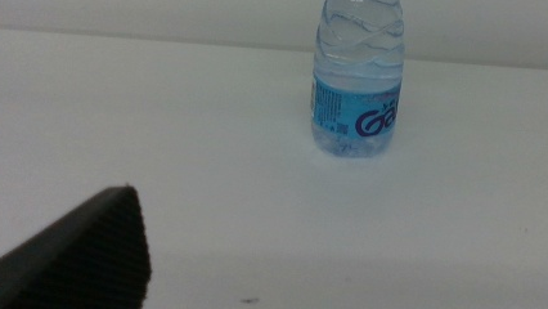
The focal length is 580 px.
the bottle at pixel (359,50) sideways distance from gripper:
0.1 cm to the left
